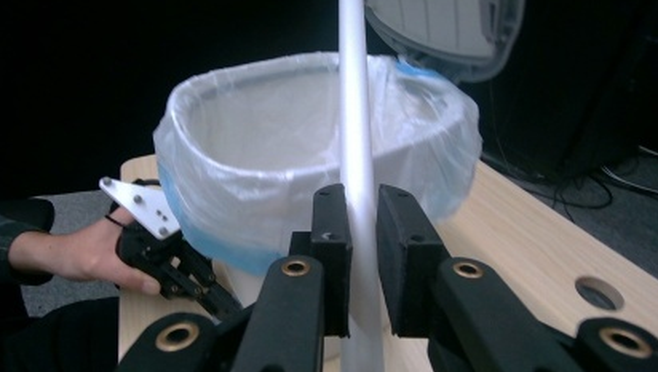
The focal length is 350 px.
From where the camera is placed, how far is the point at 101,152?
1.260 metres

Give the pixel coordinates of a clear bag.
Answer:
(307, 131)

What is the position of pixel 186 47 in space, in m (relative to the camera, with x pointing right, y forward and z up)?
(-0.471, 1.134, 0.458)

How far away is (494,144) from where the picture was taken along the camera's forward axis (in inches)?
67.38

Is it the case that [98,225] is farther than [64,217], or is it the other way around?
[64,217]

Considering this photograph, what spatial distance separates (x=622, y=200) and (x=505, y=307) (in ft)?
6.706

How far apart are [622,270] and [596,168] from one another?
1.598m

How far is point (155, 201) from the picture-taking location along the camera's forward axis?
1.015 ft

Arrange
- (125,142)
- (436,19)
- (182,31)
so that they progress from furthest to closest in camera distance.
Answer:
(125,142)
(182,31)
(436,19)

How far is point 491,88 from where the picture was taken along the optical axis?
5.239 feet

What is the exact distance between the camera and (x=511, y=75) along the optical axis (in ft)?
4.936

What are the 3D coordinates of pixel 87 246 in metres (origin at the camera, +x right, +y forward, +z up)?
(-0.240, 0.339, -0.060)

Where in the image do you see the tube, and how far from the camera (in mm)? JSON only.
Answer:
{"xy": [355, 91], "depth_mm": 136}

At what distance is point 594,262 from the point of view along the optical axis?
1.439 feet

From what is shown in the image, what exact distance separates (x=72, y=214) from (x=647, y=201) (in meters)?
2.616

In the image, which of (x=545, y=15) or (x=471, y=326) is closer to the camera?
(x=471, y=326)

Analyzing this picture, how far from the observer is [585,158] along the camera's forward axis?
61.89 inches

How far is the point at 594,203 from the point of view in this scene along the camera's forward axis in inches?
62.06

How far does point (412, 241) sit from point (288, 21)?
1265 mm
